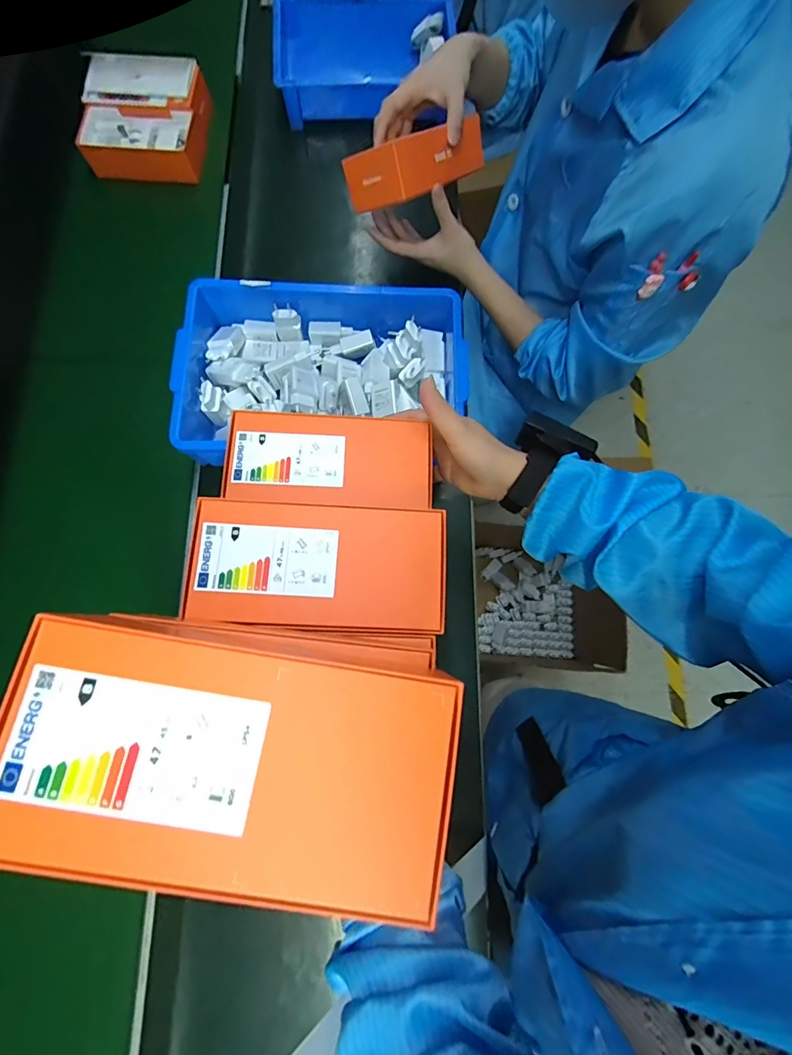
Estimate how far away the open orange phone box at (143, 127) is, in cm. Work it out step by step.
Edge pixels: (81, 118), (211, 118)
Actual size ≈ 22.2 cm
Size in the image = 211 - 81 = 130 px
Focal length ≈ 420 px
Depth = focal length × actual size / size in the image = 420 × 22.2 / 130 = 71.7 cm
